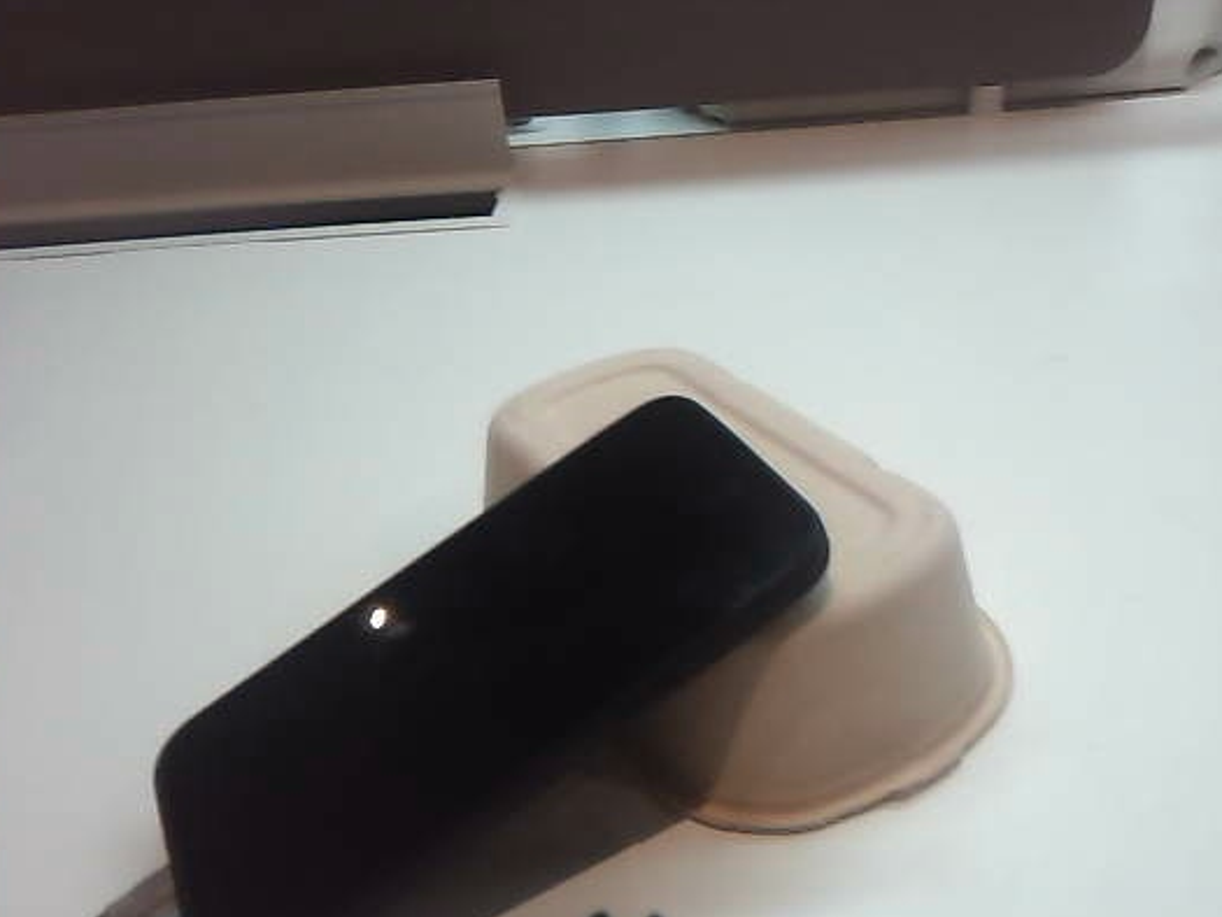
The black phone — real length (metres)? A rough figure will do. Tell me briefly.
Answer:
The object referred to as the black phone is roughly 0.16 metres long.
